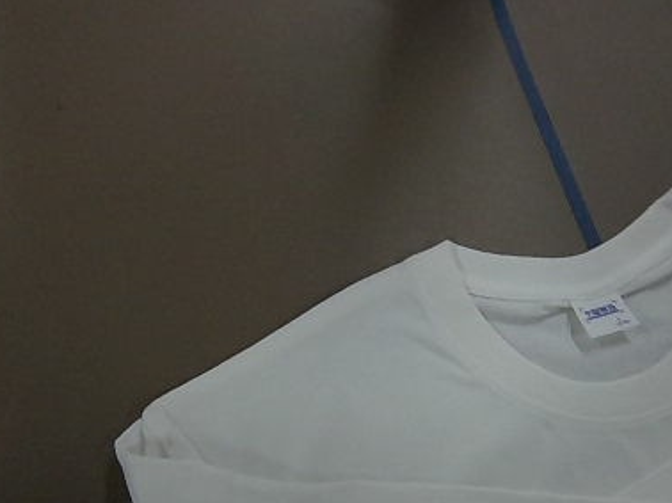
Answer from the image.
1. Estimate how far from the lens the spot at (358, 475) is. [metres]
0.384 metres
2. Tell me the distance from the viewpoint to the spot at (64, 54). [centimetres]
47.9 centimetres
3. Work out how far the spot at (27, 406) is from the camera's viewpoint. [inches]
15.0 inches
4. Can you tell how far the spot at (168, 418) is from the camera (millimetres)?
383 millimetres
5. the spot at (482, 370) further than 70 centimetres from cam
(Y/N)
N
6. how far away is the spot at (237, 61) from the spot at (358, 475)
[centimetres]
25.3 centimetres
